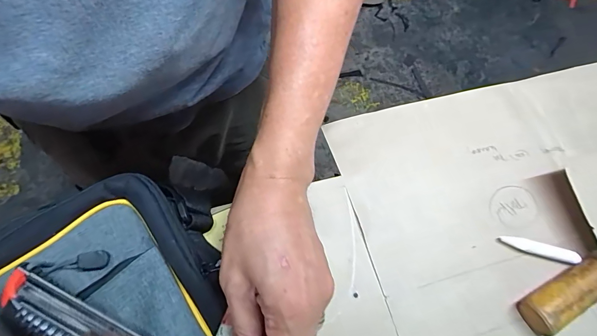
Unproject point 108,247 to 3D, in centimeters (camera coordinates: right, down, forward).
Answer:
(-14.7, 6.1, 26.5)

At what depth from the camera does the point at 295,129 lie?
238mm

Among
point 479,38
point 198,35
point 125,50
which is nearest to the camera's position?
point 125,50

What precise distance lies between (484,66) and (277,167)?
1.657m

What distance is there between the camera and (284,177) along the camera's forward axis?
23.7 centimetres

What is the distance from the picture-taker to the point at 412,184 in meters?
0.349

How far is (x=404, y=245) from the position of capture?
32.3 cm

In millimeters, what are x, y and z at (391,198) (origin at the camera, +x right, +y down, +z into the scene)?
(87, 29, 340)

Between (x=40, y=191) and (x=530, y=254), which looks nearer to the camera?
(x=530, y=254)

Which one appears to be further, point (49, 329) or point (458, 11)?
point (458, 11)

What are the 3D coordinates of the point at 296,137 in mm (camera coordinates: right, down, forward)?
(-2, -21, 239)

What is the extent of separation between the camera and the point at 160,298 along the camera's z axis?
9.97 inches

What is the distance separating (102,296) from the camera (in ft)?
0.820

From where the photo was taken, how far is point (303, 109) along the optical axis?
0.239 meters

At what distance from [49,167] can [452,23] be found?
1.820m

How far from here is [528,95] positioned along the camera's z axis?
0.401 m

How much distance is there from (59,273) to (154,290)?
70 millimetres

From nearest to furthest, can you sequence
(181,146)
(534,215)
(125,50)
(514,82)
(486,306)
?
(125,50) → (486,306) → (534,215) → (514,82) → (181,146)

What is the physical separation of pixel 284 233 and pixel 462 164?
22.7cm

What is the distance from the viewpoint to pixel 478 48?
163.0 centimetres

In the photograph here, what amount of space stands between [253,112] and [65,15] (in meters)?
0.329

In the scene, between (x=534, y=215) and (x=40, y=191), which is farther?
(x=40, y=191)

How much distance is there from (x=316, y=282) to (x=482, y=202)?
21.2 cm
